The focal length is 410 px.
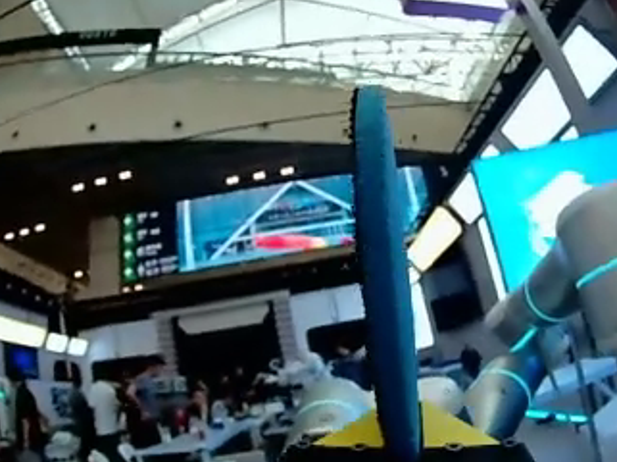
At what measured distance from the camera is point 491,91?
5094 millimetres

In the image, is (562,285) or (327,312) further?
(327,312)

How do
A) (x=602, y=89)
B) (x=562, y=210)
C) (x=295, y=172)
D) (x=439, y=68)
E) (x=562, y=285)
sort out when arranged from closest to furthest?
(x=562, y=210) → (x=562, y=285) → (x=602, y=89) → (x=439, y=68) → (x=295, y=172)

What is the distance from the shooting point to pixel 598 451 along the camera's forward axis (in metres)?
1.397

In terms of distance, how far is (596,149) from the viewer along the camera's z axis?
128.7cm

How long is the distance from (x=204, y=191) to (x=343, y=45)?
3400 millimetres

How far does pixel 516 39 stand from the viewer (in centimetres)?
434.8

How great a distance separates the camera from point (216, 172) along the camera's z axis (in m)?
6.723

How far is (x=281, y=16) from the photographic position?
15.956ft

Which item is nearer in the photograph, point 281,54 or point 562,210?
point 562,210

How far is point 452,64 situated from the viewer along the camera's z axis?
5.193 m

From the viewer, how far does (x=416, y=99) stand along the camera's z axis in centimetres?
570.4

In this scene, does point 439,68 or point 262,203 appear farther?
point 262,203

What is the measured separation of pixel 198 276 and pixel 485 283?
466.5 centimetres

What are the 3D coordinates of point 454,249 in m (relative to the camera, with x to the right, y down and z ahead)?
(2.151, 0.268, 5.741)

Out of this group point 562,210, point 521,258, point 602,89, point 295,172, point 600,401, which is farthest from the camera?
point 295,172

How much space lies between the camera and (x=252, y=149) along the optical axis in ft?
20.676

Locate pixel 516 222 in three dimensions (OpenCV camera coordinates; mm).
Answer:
(750, -36, 1344)

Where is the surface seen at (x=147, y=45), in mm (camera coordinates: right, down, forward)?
(-2373, -2497, 4927)

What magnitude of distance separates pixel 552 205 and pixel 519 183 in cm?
15.0

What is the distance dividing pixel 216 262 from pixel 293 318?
1.594 meters

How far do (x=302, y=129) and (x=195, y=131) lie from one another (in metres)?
1.585

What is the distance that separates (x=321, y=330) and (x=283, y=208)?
2.095m
